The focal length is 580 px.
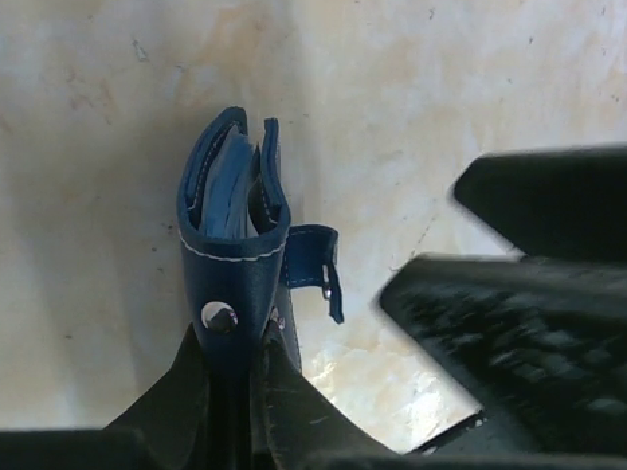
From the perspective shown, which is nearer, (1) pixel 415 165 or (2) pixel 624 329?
(2) pixel 624 329

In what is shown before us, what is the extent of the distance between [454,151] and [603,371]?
155 mm

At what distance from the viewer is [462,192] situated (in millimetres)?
131

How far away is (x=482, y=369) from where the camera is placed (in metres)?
0.098

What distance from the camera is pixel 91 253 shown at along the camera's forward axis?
14.6 centimetres

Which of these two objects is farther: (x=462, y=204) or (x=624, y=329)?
(x=462, y=204)

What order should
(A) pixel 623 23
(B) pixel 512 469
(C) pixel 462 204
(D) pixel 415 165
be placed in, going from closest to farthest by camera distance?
1. (B) pixel 512 469
2. (C) pixel 462 204
3. (D) pixel 415 165
4. (A) pixel 623 23

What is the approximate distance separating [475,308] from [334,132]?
4.33 inches

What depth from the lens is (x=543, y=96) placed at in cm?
26.3

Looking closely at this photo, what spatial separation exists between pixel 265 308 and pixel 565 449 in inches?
2.12

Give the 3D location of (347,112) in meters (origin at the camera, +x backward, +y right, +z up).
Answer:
(-0.192, 0.010, 0.040)

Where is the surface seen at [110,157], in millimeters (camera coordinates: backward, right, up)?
(-144, -52, 20)

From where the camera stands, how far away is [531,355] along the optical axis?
3.63 inches

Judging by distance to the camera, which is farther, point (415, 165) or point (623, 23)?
point (623, 23)

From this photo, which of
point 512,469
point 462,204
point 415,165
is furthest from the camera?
point 415,165

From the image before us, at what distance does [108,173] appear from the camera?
14.4 cm

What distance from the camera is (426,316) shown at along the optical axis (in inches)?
3.87

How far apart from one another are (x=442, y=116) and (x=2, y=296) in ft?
0.536

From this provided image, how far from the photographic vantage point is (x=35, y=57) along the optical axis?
0.127 metres

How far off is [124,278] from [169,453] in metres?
0.093

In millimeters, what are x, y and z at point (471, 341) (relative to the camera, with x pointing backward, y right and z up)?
(-96, 25, -17)

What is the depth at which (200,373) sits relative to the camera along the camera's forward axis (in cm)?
10.3

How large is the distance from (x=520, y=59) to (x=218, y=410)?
0.209m
